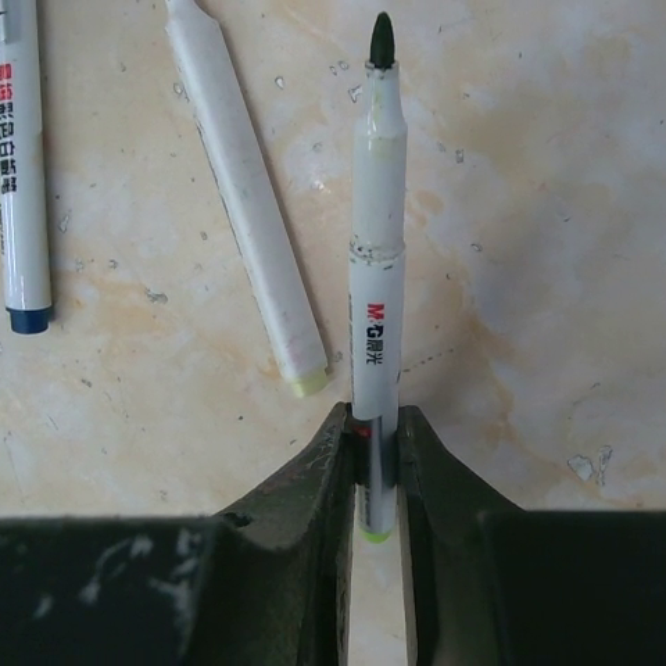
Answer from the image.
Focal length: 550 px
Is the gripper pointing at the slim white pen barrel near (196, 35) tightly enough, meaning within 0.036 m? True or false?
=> False
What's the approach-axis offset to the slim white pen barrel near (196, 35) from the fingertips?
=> 5.0 cm.
